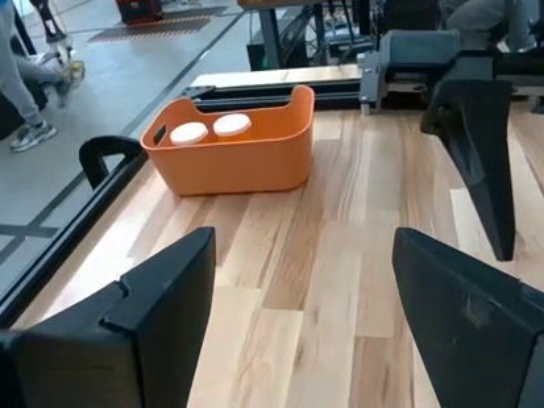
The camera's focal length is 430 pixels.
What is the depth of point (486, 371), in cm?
6.9
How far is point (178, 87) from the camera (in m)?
3.156
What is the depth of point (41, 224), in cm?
199.7
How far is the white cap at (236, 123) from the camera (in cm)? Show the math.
True span ≈ 4.6 cm
Edges: (213, 128), (250, 121)
Apparent span = √((250 - 213)² + (128 - 121)²) = 38 px
Distance from the camera = focal length · true span / apparent span = 430 · 4.6 / 38 = 52.1 cm
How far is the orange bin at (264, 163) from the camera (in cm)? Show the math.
True span ≈ 18.5 cm
Edges: (147, 153), (311, 136)
Apparent span = √((311 - 147)² + (153 - 136)²) = 165 px
Distance from the camera = focal length · true span / apparent span = 430 · 18.5 / 165 = 48.2 cm
